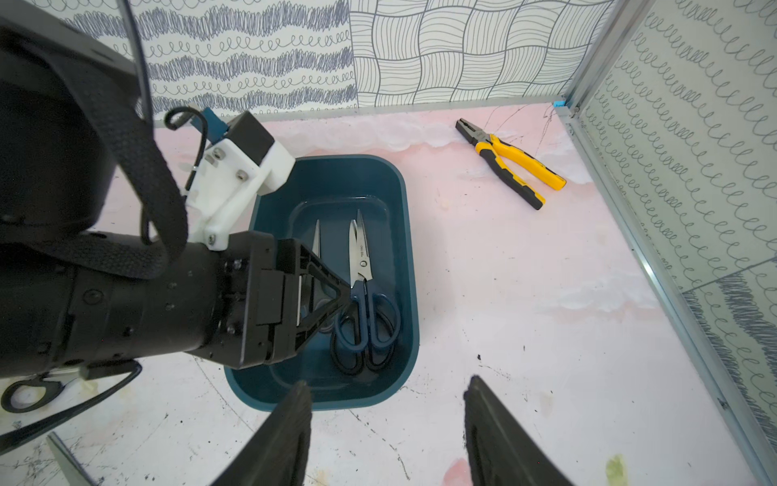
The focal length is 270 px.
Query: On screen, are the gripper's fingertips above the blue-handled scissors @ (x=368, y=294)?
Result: no
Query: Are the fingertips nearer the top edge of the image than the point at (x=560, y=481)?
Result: yes
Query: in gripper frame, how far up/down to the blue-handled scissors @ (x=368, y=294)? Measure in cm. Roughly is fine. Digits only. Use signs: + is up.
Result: -9
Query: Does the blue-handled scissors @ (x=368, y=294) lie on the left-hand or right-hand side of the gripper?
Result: left
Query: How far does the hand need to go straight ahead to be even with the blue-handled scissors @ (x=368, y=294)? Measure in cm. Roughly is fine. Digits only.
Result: 17
